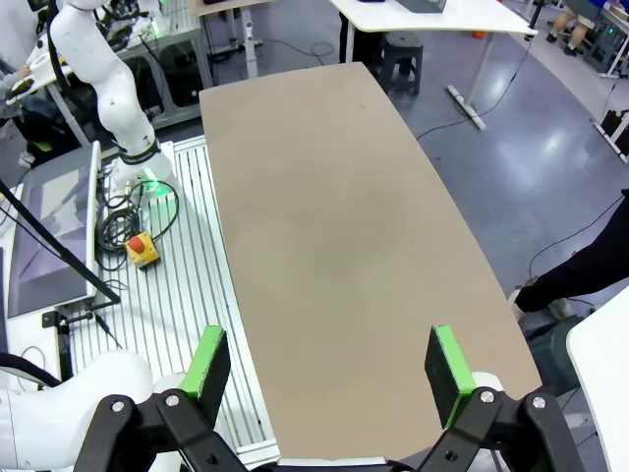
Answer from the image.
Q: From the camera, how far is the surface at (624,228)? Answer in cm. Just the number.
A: 86.2
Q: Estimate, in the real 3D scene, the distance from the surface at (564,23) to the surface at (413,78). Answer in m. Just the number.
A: 2.615
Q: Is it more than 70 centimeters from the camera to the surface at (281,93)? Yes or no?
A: yes
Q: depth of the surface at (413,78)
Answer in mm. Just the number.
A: 2559
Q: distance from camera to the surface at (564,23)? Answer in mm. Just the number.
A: 2918
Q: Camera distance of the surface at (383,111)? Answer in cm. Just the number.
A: 106.6
